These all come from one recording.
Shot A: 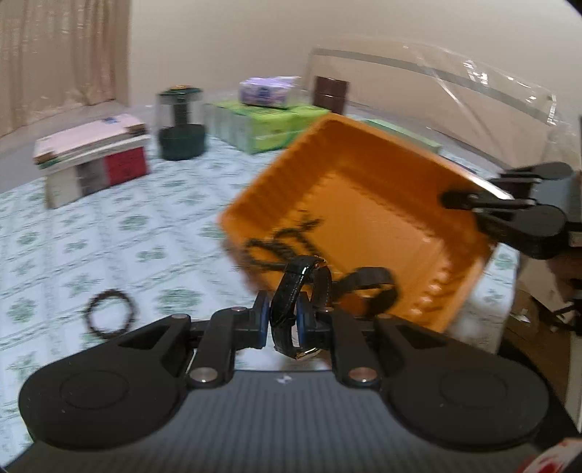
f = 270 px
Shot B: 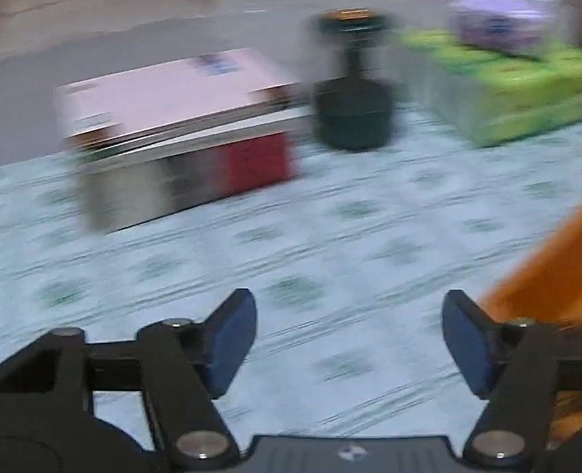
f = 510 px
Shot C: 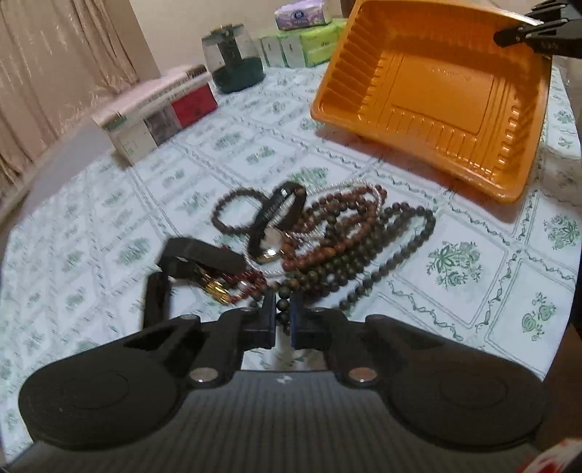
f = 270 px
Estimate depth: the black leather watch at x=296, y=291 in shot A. Estimated at 13.2 centimetres.
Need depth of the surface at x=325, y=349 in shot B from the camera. Approximately 35.8 centimetres.
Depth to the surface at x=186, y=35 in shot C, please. Roughly 102.2 centimetres.
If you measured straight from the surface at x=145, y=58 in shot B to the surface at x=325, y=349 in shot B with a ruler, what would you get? Around 78.0 centimetres, point to point.
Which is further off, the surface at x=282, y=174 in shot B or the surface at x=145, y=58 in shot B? The farther one is the surface at x=145, y=58 in shot B.
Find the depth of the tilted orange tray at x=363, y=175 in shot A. Around 32.7 centimetres.
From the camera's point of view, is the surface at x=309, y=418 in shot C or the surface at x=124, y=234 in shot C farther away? The surface at x=124, y=234 in shot C is the more distant one.
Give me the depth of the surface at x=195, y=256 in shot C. I'd estimate 20.3 centimetres.
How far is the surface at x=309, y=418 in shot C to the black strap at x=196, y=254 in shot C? approx 17.5 centimetres
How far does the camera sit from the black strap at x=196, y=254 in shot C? I'd estimate 20.4 centimetres.
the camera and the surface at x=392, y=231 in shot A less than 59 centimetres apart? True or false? True
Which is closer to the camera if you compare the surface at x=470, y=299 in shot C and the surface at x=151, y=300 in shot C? the surface at x=470, y=299 in shot C
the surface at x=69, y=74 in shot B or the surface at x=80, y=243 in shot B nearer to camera The nearer one is the surface at x=80, y=243 in shot B.
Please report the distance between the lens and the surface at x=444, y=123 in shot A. Depth: 113.5 centimetres.
